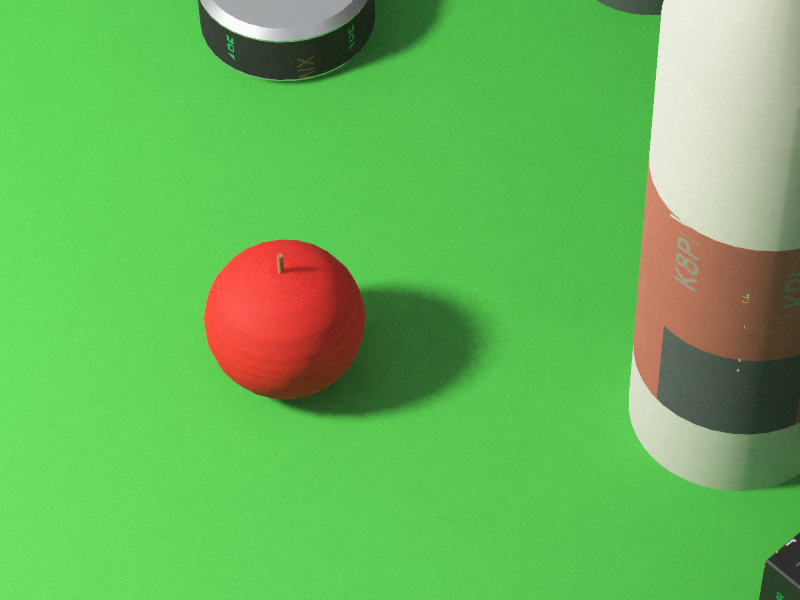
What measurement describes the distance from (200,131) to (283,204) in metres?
0.062

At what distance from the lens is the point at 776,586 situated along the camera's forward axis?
1008mm

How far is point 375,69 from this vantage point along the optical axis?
4.147 feet

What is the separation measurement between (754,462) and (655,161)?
0.159m

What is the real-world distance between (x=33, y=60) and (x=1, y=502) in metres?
0.260

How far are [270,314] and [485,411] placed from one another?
0.352 ft

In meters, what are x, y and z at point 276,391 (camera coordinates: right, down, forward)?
(-0.052, 0.039, 1.111)

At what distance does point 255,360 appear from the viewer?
1098 millimetres

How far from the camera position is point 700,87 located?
3.071ft

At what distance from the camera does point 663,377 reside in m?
1.071

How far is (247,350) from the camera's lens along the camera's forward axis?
43.21 inches

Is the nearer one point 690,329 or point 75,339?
point 690,329

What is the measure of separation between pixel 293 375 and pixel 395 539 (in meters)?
0.081

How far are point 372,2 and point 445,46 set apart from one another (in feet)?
0.138

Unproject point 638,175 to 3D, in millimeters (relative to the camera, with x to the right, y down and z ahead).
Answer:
(110, -58, 1218)

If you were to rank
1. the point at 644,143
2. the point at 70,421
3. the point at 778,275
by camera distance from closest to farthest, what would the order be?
the point at 778,275 → the point at 70,421 → the point at 644,143

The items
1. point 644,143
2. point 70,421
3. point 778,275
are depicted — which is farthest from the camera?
point 644,143

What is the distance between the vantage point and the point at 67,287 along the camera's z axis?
1180 millimetres

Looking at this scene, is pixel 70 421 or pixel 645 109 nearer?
pixel 70 421

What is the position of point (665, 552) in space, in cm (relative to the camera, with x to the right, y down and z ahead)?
(10.9, 10.4, 108.5)

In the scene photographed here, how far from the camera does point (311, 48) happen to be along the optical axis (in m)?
1.240

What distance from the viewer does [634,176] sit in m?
1.217
